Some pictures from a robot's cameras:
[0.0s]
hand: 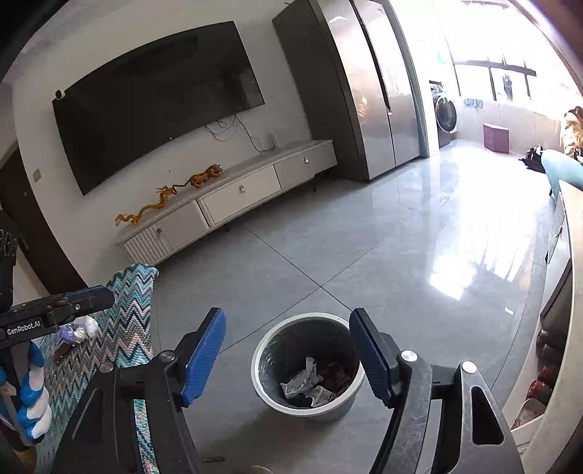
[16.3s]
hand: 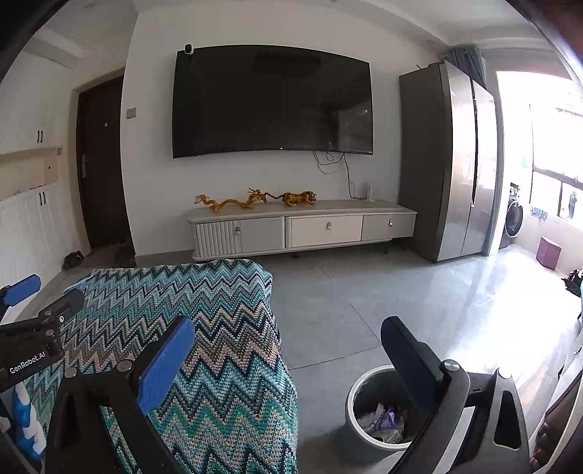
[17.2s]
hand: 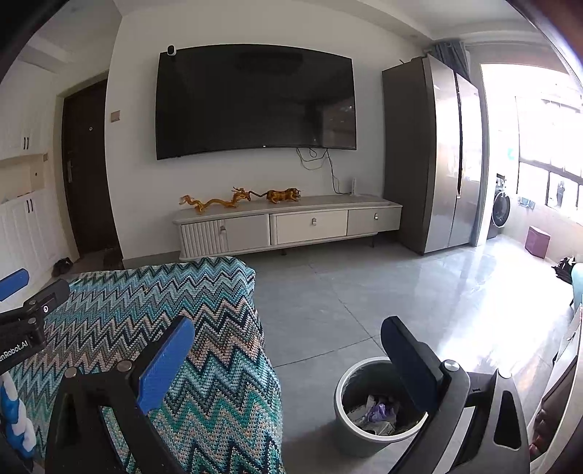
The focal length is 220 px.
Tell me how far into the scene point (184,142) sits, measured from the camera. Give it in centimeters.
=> About 129 cm.
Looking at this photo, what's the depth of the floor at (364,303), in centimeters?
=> About 116 cm.
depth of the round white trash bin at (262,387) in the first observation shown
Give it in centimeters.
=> About 41 cm.
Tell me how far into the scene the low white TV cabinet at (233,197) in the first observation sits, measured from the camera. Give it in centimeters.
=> About 149 cm.
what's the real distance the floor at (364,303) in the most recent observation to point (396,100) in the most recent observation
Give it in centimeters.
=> About 177 cm.
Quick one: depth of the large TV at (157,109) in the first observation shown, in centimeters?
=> About 113 cm.
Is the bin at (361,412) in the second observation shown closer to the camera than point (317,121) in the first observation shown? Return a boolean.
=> True
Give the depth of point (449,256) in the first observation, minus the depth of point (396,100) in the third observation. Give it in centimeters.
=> -65 cm.
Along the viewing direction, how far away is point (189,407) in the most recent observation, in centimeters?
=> About 22 cm.
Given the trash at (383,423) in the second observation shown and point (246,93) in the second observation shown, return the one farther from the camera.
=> Point (246,93) in the second observation shown.
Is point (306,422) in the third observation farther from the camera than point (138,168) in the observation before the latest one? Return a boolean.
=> False
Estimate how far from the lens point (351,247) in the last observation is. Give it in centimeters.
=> About 188 cm.
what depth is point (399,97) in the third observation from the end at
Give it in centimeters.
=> About 144 cm.
